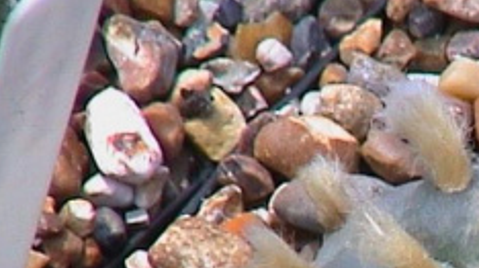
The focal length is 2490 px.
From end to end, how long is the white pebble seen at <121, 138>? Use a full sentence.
In the real world, the longest dimension of the white pebble seen at <121, 138> is about 1.5 cm.
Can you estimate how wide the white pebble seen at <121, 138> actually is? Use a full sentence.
The white pebble seen at <121, 138> is roughly 1.0 cm across.
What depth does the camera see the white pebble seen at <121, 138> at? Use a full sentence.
The white pebble seen at <121, 138> lies at roughly 37.4 cm from the camera.
